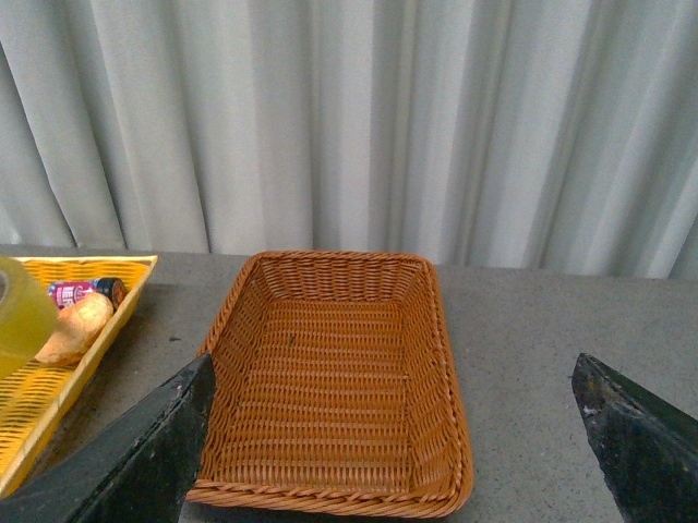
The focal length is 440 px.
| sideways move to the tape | left by 29.0 centimetres |
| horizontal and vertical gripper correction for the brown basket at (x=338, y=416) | left by 1.9 centimetres and down by 26.4 centimetres |
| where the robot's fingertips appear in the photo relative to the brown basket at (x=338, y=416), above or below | above |
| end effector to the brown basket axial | 21.3 centimetres |
